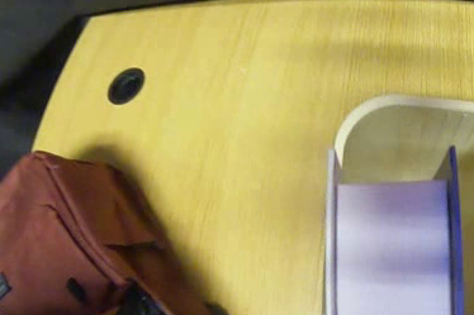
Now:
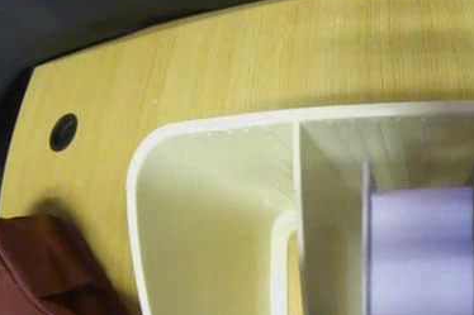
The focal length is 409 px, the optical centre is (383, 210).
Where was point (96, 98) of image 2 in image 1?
[169, 56]
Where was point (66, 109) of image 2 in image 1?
[130, 63]
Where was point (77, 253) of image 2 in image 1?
[139, 208]
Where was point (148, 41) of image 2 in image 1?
[233, 8]
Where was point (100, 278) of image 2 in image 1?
[161, 238]
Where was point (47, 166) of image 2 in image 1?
[101, 117]
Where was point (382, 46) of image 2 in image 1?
[471, 56]
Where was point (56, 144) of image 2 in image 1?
[115, 97]
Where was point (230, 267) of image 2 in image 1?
hidden
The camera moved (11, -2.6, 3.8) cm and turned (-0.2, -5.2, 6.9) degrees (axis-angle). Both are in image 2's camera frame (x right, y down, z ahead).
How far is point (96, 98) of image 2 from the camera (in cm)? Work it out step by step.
Match in image 1: (169, 56)
Lens distortion: too large to triangulate
Depth ≈ 39.6 cm
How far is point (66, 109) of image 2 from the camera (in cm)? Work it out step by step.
Match in image 1: (130, 63)
Lens distortion: too large to triangulate
Depth ≈ 40.1 cm
